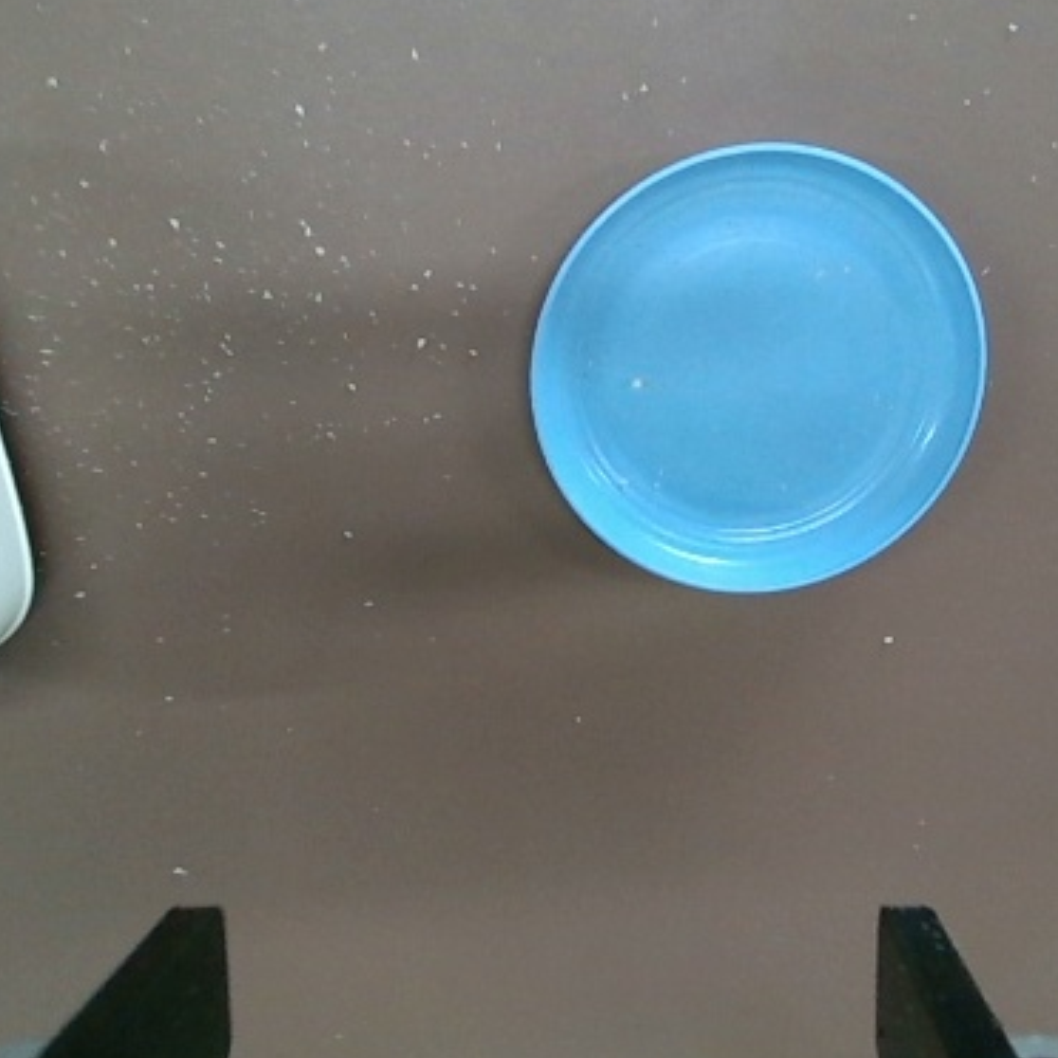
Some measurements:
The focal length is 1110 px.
Measured across, the blue plate comes to 19.9cm.
From where the picture was taken, the blue plate is about 49.3cm away.
